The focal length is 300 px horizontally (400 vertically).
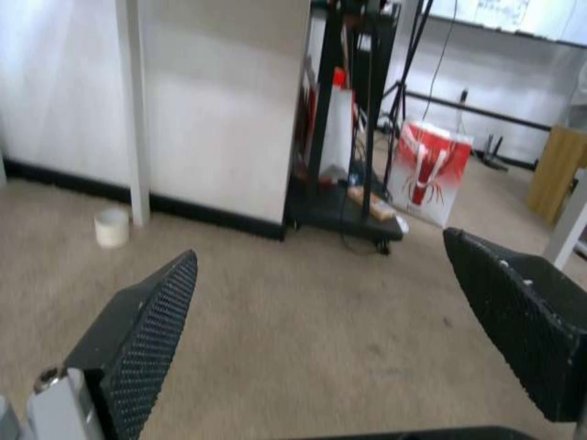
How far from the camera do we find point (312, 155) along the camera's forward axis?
1005 mm

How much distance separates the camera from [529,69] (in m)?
2.61

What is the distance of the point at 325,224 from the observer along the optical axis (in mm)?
1026

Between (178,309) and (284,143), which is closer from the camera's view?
(178,309)

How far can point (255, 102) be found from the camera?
2.774ft

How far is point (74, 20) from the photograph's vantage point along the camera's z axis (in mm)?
804

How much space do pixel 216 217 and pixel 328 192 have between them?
442mm

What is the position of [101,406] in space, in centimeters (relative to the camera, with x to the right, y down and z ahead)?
(-4.3, 3.0, 6.6)

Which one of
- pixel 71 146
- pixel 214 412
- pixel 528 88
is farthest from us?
pixel 528 88

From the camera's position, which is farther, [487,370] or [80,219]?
[80,219]

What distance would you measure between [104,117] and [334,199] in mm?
781

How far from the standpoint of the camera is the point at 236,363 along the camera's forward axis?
602mm

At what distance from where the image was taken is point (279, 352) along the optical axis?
644 mm

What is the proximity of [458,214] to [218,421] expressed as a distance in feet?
4.80

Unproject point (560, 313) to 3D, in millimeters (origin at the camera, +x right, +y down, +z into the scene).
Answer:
(62, 15, 69)

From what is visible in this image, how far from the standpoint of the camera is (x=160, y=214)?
0.96 m

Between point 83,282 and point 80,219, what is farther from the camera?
point 80,219

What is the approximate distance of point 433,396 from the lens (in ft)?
2.07

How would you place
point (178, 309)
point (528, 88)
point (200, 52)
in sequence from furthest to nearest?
point (528, 88)
point (200, 52)
point (178, 309)

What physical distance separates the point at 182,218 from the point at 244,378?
536 mm

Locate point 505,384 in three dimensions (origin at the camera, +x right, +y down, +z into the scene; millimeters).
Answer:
(494, 278, 695)

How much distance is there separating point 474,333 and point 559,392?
2.914 ft

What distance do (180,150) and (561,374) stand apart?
95.3 centimetres
